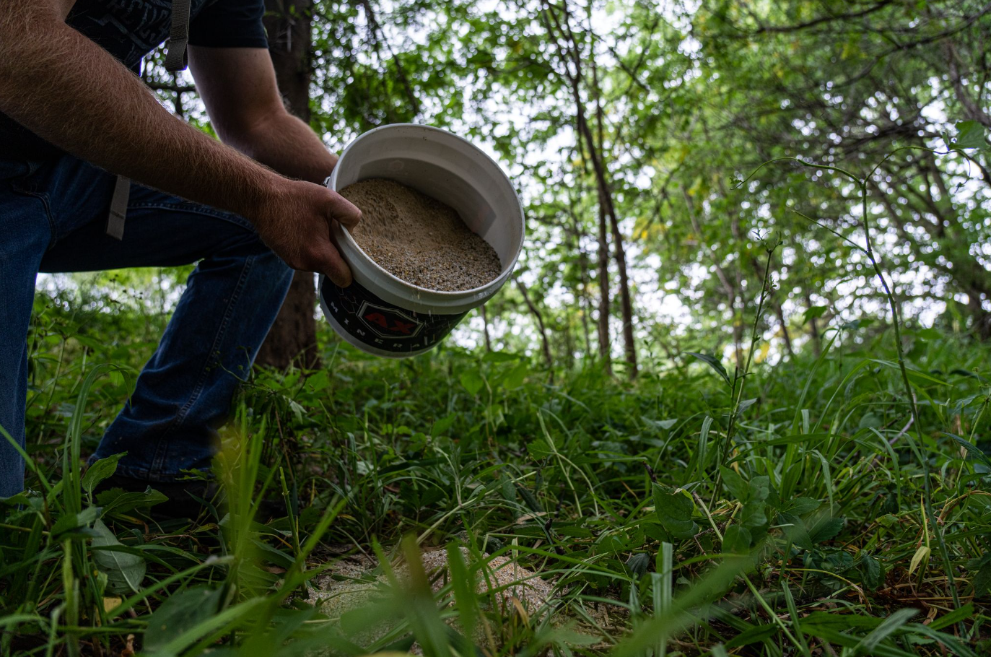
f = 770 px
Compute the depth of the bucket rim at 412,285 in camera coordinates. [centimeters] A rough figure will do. Around 91 centimeters.
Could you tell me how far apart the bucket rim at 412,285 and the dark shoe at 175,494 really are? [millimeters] roughly 436 millimeters
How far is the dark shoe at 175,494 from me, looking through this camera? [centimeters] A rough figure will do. About 102 centimeters from the camera.
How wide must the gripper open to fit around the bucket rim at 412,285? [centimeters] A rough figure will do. It's about 25 centimeters across.
